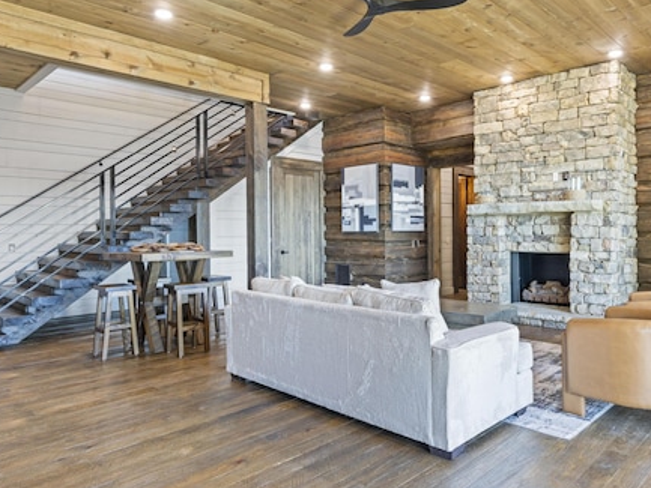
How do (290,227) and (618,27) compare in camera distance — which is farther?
(290,227)

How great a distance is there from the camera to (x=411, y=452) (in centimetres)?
285

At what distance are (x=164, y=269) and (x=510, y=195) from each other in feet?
16.2

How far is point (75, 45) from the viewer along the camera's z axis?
4.82 m

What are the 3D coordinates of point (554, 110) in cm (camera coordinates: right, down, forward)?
(272, -159, 600)

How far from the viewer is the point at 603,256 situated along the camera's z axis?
561 centimetres

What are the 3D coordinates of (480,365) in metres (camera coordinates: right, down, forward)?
(0.86, 0.68, 2.86)

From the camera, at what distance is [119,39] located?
5.04 meters

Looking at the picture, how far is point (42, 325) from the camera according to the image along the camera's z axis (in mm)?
6357

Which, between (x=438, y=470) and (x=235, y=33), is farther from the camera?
(x=235, y=33)

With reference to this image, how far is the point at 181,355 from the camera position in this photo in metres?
5.21

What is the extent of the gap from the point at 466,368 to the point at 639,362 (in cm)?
103

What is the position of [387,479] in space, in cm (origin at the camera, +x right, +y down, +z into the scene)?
(31, 115, 257)

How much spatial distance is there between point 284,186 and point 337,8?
445 centimetres

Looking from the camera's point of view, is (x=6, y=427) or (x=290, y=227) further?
(x=290, y=227)

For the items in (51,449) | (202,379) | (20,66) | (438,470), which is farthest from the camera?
(20,66)

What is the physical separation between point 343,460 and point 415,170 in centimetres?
597

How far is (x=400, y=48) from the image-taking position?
206 inches

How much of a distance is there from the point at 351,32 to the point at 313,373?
2.69 metres

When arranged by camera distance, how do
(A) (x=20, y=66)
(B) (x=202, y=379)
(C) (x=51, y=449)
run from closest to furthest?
(C) (x=51, y=449), (B) (x=202, y=379), (A) (x=20, y=66)

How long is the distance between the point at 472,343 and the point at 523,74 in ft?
14.3

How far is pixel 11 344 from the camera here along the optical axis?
590cm

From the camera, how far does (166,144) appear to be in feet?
25.5
